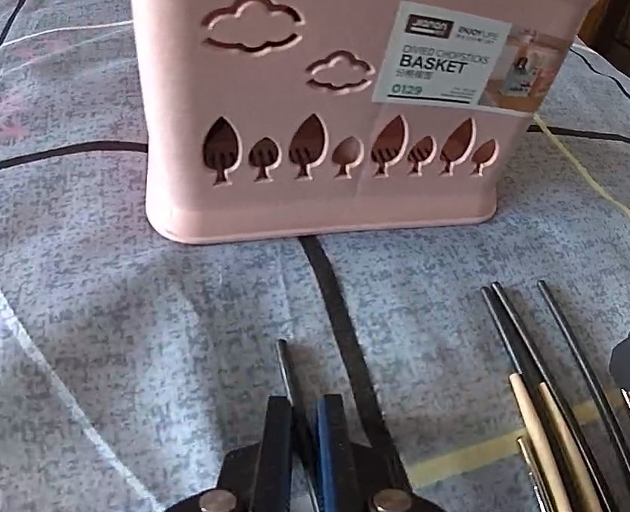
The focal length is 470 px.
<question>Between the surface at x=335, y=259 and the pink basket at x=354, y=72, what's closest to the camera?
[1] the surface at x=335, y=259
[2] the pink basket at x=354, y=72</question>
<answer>[2]</answer>
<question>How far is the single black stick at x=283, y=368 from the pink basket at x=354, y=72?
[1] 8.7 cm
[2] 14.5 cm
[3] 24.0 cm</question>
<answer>[1]</answer>
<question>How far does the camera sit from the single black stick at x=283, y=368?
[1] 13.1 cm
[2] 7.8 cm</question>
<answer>[1]</answer>
